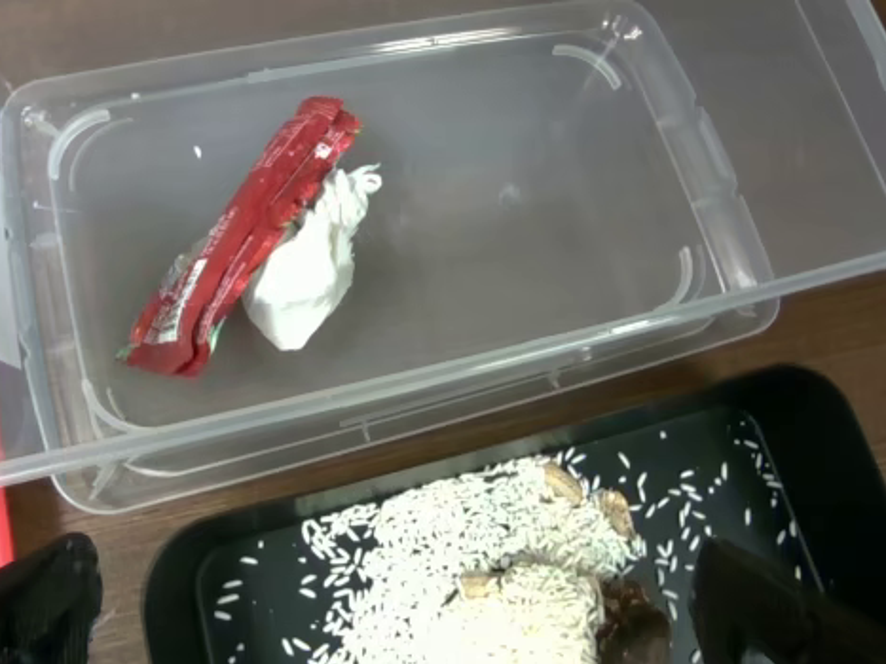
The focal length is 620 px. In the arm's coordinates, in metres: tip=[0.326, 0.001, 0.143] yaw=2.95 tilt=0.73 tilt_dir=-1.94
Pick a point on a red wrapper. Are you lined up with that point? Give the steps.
Red wrapper: at (175, 332)
Where the gripper would land if it went straight down: (337, 540)
Error right in the picture: about -0.059 m
Error up in the picture: about 0.068 m
Picture right, in the arm's axes = (cos(yaw), sin(yaw)) = (cos(2.95), sin(2.95)) = (-0.982, 0.190)
Picture up, in the arm's axes = (-sin(yaw), cos(yaw)) = (-0.190, -0.982)
Move = error right * picture right + error up * picture up = -0.059 * (-0.982, 0.190) + 0.068 * (-0.190, -0.982) = (0.045, -0.078) m
Target = tip + move = (0.326, 0.001) + (0.045, -0.078) = (0.371, -0.077) m
Distance to move = sqrt(0.045^2 + (-0.078)^2) = 0.090 m
Lined up (within 0.02 m)? 0.090 >= 0.02, so no
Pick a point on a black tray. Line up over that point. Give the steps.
Black tray: at (769, 420)
Where the gripper would land if it went straight down: (337, 540)
Error right in the picture: about 0.183 m
Error up in the picture: about 0.049 m
Picture right, in the arm's axes = (cos(yaw), sin(yaw)) = (cos(2.95), sin(2.95)) = (-0.982, 0.190)
Picture up, in the arm's axes = (-sin(yaw), cos(yaw)) = (-0.190, -0.982)
Move = error right * picture right + error up * picture up = 0.183 * (-0.982, 0.190) + 0.049 * (-0.190, -0.982) = (-0.189, -0.013) m
Target = tip + move = (0.326, 0.001) + (-0.189, -0.013) = (0.137, -0.012) m
Distance to move = sqrt((-0.189)^2 + (-0.013)^2) = 0.189 m
Lined up before moving (within 0.02 m)? 0.189 >= 0.02, so no
